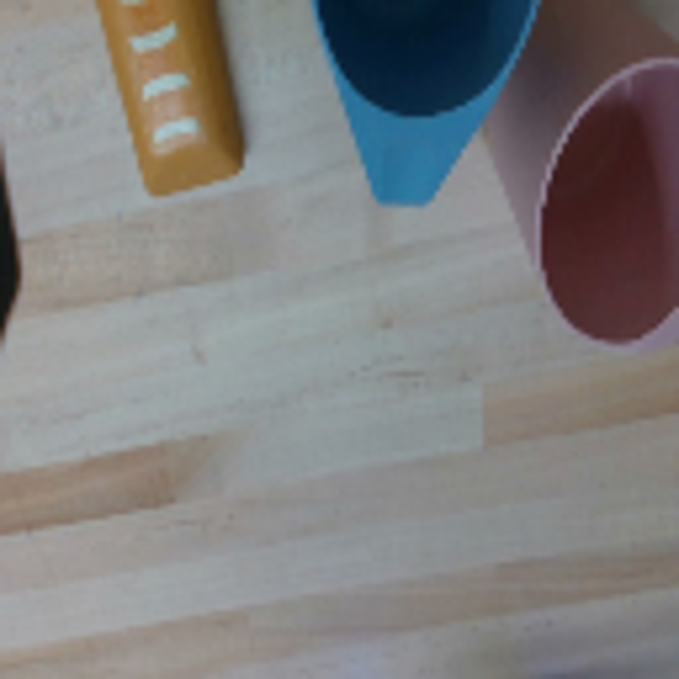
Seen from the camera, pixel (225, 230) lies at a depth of 0.328 m.
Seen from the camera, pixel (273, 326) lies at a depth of 0.348 m.
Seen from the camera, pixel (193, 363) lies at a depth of 0.356 m.
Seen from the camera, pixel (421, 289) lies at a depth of 0.342 m.
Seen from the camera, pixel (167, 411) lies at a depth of 0.367 m.
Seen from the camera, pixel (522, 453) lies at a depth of 0.382 m.
